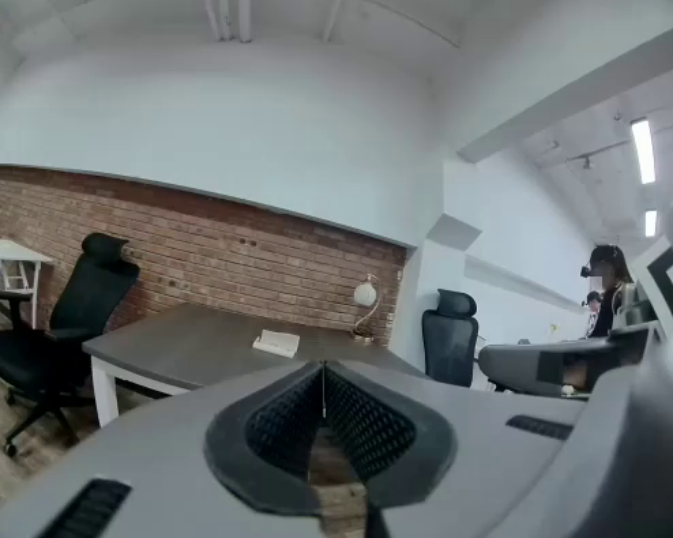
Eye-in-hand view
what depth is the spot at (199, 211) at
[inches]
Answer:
Roughly 44in.
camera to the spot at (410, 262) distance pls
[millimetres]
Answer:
Roughly 1455mm.
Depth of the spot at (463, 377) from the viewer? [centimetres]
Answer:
Roughly 118cm.
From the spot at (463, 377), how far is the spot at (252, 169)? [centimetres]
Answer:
Roughly 189cm.
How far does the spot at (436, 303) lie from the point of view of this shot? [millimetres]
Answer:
Roughly 1366mm.
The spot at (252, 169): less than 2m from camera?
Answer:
Yes.
